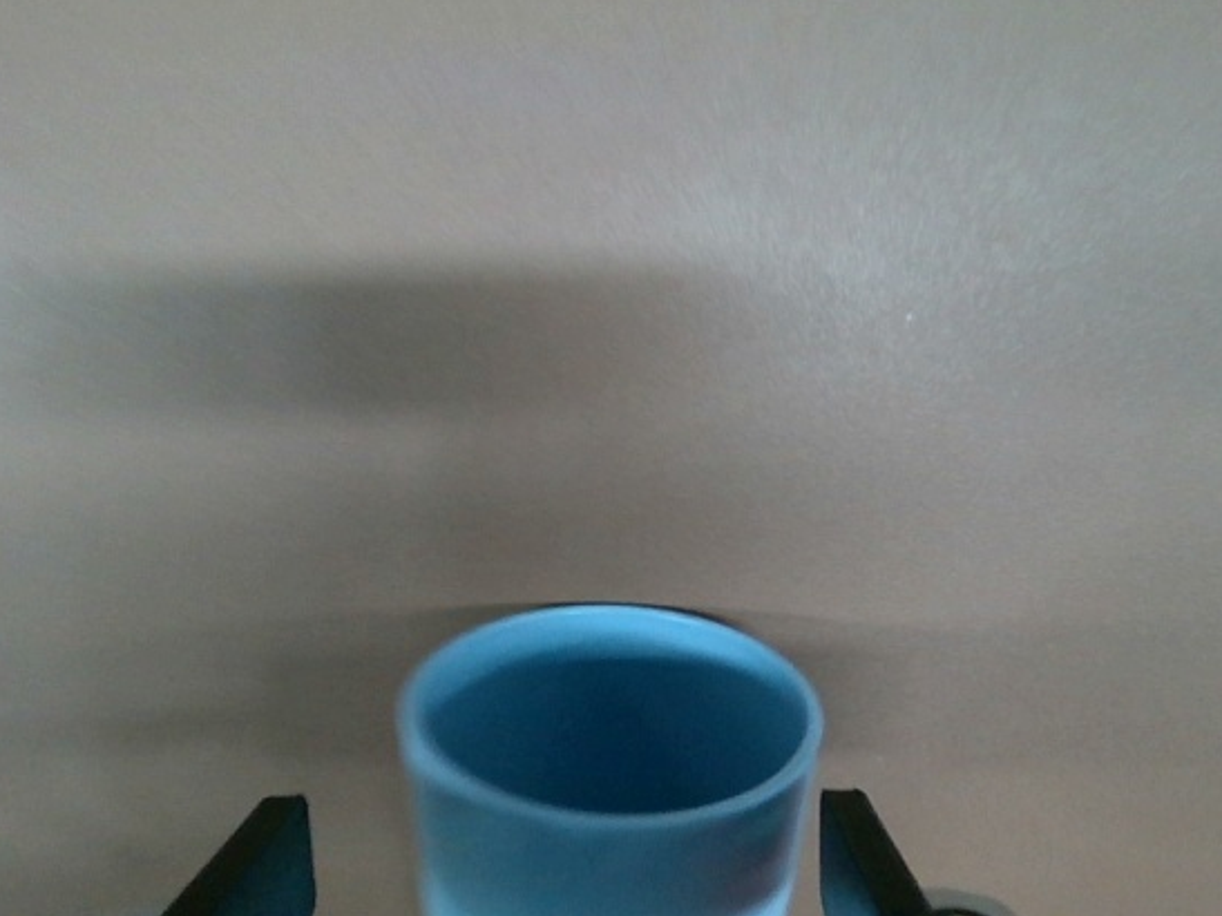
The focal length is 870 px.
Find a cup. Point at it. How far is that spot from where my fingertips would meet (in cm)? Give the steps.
Where the fingertips would meet: at (567, 807), depth ≈ 16.4 cm
Cup: at (611, 758), depth ≈ 19.2 cm
Forward = object depth - fingertip depth = 19.2 - 16.4 = 2.8 cm
Right of the fingertips ≈ 0.8 cm
Down from the fingertips ≈ -0.1 cm
Distance = √(forward² + right² + down²) = √(2.8² + 0.8² + (-0.1)²) = 2.9 cm
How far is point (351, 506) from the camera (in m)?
0.181
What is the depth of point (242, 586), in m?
0.185
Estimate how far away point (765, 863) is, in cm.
15.4
